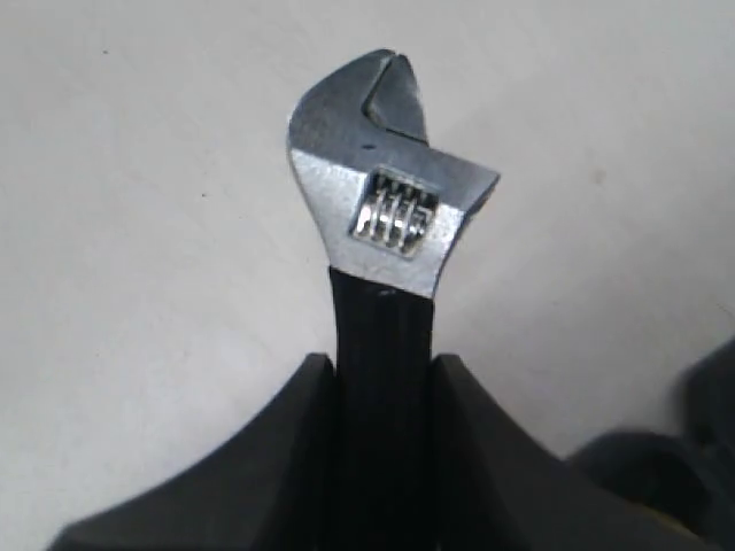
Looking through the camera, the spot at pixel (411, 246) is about ten centimetres away.
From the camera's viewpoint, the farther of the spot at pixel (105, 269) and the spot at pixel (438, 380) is the spot at pixel (105, 269).
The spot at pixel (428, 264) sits ten centimetres from the camera.
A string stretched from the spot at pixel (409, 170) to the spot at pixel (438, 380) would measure four centimetres.
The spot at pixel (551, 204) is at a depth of twenty centimetres.
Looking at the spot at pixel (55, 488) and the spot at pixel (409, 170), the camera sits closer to the spot at pixel (409, 170).
